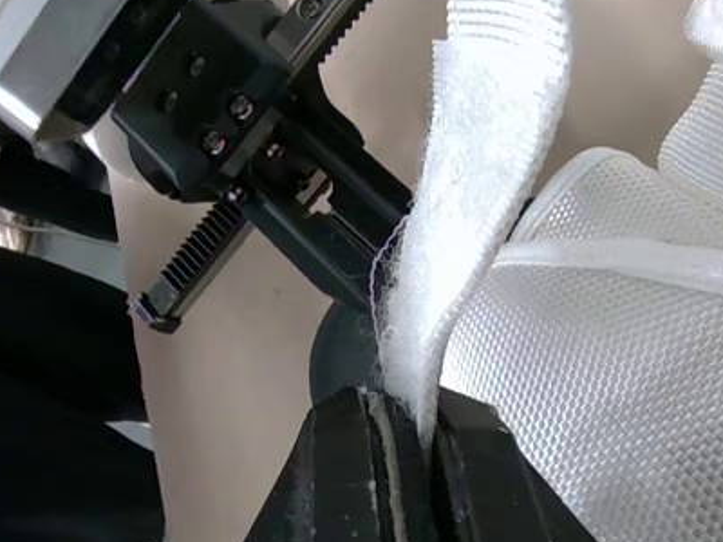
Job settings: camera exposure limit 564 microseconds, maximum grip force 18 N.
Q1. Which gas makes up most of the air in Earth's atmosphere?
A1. Nitrogen

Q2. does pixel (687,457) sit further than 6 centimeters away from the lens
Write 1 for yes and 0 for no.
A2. 1

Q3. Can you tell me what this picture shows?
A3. Black gripper fingers at the bottom edge hold a fuzzy white strap beside a white mesh item, with another black mechanical gripper resting over a pale beige surface.

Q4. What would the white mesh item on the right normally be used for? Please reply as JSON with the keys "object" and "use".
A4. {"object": "white mesh item, possibly a bag", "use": "probably holding things, such as laundry, while letting air and water through"}

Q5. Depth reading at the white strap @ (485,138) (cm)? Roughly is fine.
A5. 7 centimeters

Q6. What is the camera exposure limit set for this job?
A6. 564 microseconds

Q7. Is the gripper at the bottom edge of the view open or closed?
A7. It is closed on a white strap.

